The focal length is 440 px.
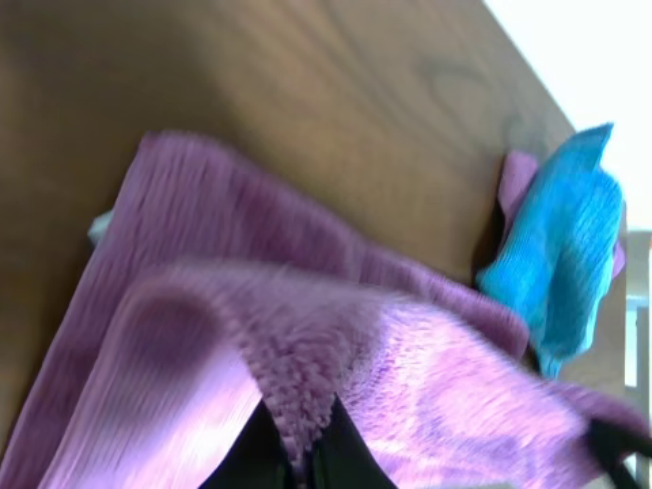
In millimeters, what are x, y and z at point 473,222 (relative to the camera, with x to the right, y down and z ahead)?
(111, -17, 344)

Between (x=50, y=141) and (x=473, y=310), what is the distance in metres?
0.25

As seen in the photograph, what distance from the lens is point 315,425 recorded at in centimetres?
7.1

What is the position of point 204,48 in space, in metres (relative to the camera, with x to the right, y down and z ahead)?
(-0.047, -0.076, 0.167)

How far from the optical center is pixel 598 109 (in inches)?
22.39

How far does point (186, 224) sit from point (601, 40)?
18.92 inches

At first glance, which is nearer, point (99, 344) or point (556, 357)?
point (99, 344)

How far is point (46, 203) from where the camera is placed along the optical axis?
125mm

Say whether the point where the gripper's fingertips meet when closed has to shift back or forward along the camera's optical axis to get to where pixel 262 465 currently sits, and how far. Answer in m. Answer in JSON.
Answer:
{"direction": "back", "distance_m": 0.036}

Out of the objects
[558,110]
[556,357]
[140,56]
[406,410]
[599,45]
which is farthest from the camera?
[558,110]

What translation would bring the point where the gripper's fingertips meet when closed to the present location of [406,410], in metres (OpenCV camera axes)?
(0.043, 0.039, 0.101)

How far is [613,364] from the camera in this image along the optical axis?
2.345ft

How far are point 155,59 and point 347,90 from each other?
0.355 feet

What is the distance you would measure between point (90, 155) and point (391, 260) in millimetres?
163

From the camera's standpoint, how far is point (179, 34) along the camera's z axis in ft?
0.52

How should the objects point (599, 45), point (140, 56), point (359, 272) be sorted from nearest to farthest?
point (140, 56), point (359, 272), point (599, 45)

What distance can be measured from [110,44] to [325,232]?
0.369 ft

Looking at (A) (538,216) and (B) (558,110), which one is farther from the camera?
(B) (558,110)

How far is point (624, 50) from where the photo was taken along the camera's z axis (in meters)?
0.47

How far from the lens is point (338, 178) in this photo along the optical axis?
22.6 cm

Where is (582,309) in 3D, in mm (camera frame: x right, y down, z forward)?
(213, 54, 381)

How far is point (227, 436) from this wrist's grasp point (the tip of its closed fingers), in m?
0.06

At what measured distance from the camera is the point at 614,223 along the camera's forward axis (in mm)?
412

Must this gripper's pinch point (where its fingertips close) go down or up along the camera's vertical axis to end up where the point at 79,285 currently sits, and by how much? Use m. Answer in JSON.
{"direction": "up", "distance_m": 0.021}

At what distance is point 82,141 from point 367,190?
148 millimetres

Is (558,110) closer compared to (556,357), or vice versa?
(556,357)

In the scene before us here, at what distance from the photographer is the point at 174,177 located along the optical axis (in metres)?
0.15
